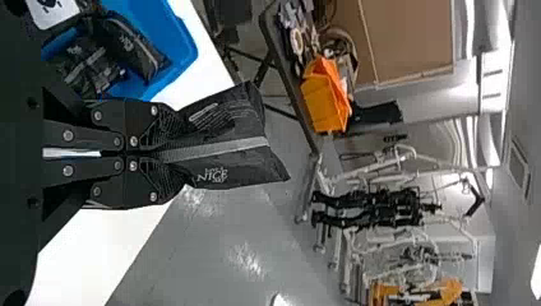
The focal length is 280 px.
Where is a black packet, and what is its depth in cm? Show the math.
Position in the image: (128, 46)
Endpoints: (115, 58), (139, 31)
Size in the image = sqrt((139 - 115)^2 + (58 - 31)^2) = 36 px
True size ≈ 5.6 cm
Distance from the camera = focal length * true size / size in the image = 280 * 5.6 / 36 = 43.6 cm
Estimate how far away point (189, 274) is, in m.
1.607
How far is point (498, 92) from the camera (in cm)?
389.9
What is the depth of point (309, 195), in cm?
317.8
